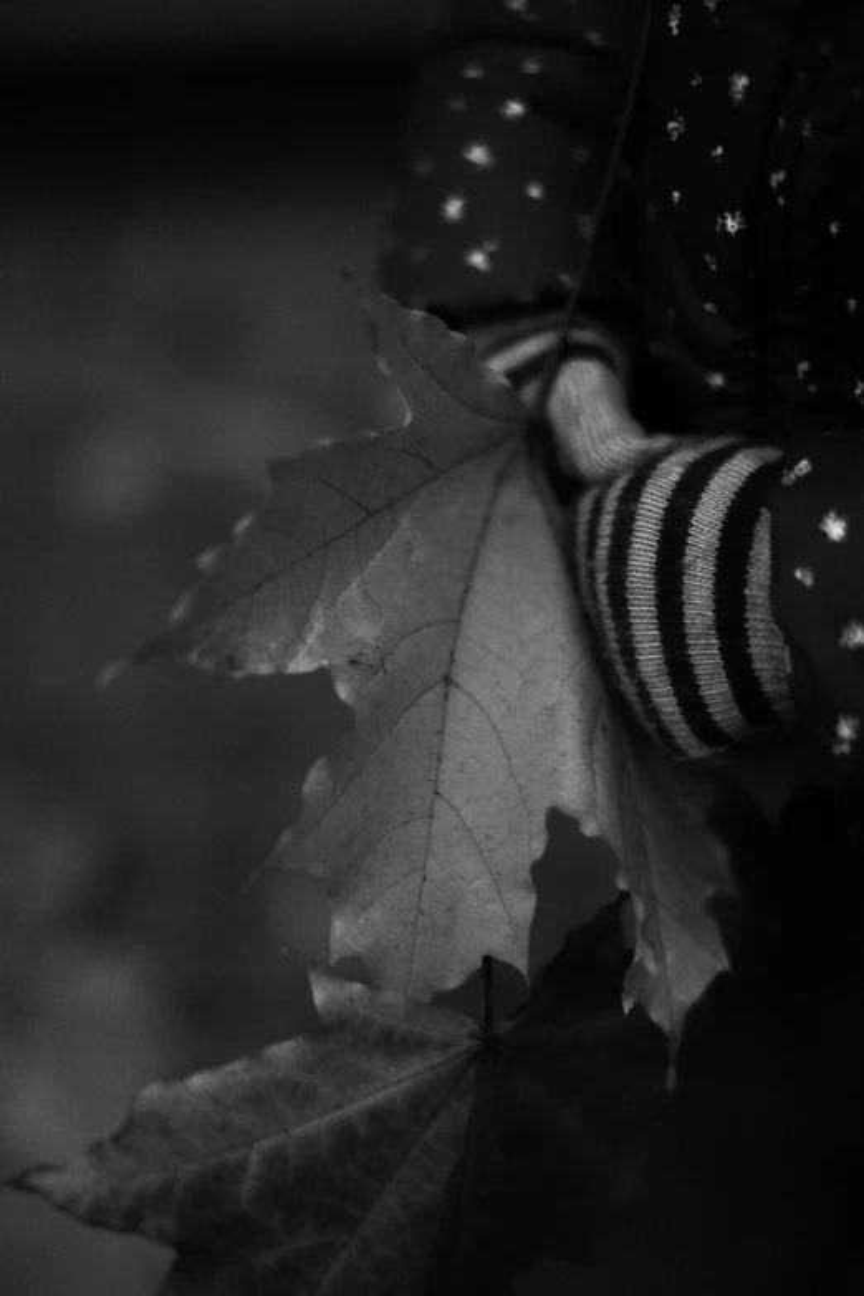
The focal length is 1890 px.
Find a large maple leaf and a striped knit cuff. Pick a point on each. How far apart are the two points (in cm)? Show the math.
Large maple leaf: at (449, 689), depth ≈ 44.5 cm
Striped knit cuff: at (686, 595), depth ≈ 43.1 cm
Difference in the image plane ≈ 5.8 cm
Depth difference = 44.5 - 43.1 = 1.4 cm
Total distance = √(difference in the image plane² + depth difference²) = √(5.8² + 1.4²) = 6.0 cm
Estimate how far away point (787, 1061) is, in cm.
47.8
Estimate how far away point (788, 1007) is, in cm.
48.0
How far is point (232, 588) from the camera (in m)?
0.411
